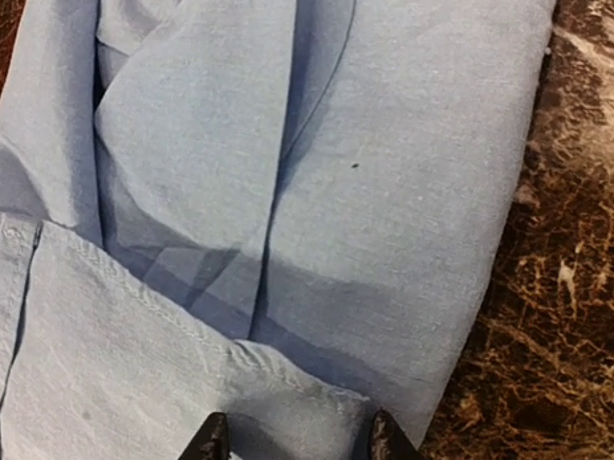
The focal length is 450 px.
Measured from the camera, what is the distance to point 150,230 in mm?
129

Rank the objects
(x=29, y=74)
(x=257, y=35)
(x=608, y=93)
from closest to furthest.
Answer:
(x=608, y=93) → (x=257, y=35) → (x=29, y=74)

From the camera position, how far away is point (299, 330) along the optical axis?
106mm

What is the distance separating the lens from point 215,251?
0.118 metres

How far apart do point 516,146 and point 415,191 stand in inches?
0.96

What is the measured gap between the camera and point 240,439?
9.6cm

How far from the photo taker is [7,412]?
0.436ft

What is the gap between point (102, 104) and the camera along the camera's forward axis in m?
0.141

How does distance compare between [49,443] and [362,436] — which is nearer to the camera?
[362,436]

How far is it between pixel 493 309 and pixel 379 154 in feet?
0.148

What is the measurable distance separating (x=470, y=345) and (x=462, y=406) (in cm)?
1.5

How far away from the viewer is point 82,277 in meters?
0.122

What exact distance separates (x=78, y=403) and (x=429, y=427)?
0.098m

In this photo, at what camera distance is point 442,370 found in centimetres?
9.6

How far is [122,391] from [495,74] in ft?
0.394

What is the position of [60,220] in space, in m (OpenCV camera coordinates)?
(-0.080, -0.002, 0.133)

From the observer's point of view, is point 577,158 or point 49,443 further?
point 49,443

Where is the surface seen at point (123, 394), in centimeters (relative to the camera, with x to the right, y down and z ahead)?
(-4.8, 4.4, 10.9)

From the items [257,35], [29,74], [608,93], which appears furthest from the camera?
[29,74]

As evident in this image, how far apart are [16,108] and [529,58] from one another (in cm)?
18.4

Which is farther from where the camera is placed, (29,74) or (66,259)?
(29,74)

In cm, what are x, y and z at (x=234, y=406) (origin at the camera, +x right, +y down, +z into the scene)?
(-1.6, 4.0, 9.7)

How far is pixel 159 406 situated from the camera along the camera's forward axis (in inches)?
4.12
